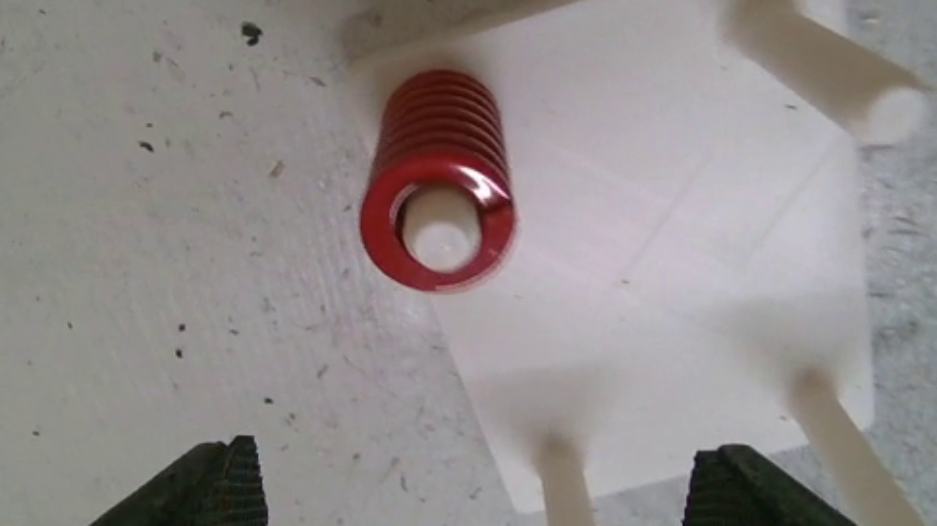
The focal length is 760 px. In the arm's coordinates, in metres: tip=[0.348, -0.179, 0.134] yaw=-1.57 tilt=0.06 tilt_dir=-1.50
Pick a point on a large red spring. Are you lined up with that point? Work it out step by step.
Large red spring: at (438, 218)
Spot straight below the gripper: (467, 280)
Offset right in the picture: about -0.005 m
Offset up in the picture: about 0.015 m
Picture right, in the arm's axes = (cos(yaw), sin(yaw)) = (cos(-1.57), sin(-1.57)) = (0.001, -1.000)
Picture up, in the arm's axes = (-sin(yaw), cos(yaw)) = (1.000, 0.001)
Move = offset right * picture right + offset up * picture up = -0.005 * (0.001, -1.000) + 0.015 * (1.000, 0.001) = (0.015, 0.005) m
New position = tip + move = (0.348, -0.179) + (0.015, 0.005) = (0.363, -0.174) m
Distance to move = sqrt(0.015^2 + 0.005^2) = 0.016 m
Lined up (within 0.02 m)? 0.016 < 0.02, so yes
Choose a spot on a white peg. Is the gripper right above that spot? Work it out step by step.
White peg: at (876, 501)
Spot straight below the gripper: (467, 280)
Offset right in the picture: about 0.101 m
Offset up in the picture: about -0.073 m
Picture right, in the arm's axes = (cos(yaw), sin(yaw)) = (cos(-1.57), sin(-1.57)) = (0.001, -1.000)
Picture up, in the arm's axes = (-sin(yaw), cos(yaw)) = (1.000, 0.001)
Move = offset right * picture right + offset up * picture up = 0.101 * (0.001, -1.000) + (-0.073) * (1.000, 0.001) = (-0.073, -0.101) m
New position = tip + move = (0.348, -0.179) + (-0.073, -0.101) = (0.275, -0.280) m
Distance to move = sqrt((-0.073)^2 + (-0.101)^2) = 0.125 m
Lined up (within 0.02 m)? 0.125 >= 0.02, so no
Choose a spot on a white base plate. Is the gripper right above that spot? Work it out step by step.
White base plate: at (683, 270)
Spot straight below the gripper: (467, 280)
Offset right in the picture: about 0.061 m
Offset up in the picture: about -0.030 m
Picture right, in the arm's axes = (cos(yaw), sin(yaw)) = (cos(-1.57), sin(-1.57)) = (0.001, -1.000)
Picture up, in the arm's axes = (-sin(yaw), cos(yaw)) = (1.000, 0.001)
Move = offset right * picture right + offset up * picture up = 0.061 * (0.001, -1.000) + (-0.030) * (1.000, 0.001) = (-0.030, -0.061) m
New position = tip + move = (0.348, -0.179) + (-0.030, -0.061) = (0.318, -0.240) m
Distance to move = sqrt((-0.030)^2 + (-0.061)^2) = 0.068 m
Lined up (within 0.02 m)? 0.068 >= 0.02, so no
